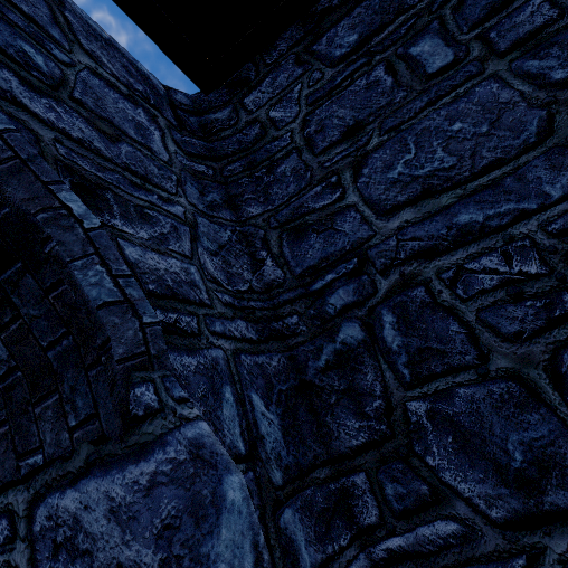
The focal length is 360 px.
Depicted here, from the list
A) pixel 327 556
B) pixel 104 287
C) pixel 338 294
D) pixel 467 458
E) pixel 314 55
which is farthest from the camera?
pixel 314 55

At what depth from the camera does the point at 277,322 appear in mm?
2724

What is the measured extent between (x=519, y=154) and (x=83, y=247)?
2580 mm

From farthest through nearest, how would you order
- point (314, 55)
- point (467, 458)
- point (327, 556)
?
1. point (314, 55)
2. point (467, 458)
3. point (327, 556)

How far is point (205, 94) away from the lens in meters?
3.55

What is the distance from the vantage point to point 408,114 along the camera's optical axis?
2714 mm

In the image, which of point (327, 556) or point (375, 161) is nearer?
point (327, 556)

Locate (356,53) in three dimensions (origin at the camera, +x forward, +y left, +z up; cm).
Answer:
(303, -61, 196)

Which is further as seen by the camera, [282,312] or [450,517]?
[282,312]

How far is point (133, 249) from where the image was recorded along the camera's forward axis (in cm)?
184

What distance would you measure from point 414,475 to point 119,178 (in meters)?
2.52

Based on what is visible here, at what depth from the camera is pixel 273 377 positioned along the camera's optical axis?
242 cm

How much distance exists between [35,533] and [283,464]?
120 centimetres

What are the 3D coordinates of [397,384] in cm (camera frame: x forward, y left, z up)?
(239, -74, -65)

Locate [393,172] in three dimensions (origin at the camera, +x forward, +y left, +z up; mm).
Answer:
(2680, -805, 832)

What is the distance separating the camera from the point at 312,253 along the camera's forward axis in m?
2.85

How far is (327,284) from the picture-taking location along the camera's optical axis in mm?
2741

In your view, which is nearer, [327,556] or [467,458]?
[327,556]

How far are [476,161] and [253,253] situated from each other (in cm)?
173

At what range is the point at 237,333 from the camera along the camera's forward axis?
2.35 m

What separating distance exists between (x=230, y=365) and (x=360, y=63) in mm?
2664

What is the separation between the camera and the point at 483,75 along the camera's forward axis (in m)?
2.53

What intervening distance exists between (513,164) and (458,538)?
227 centimetres
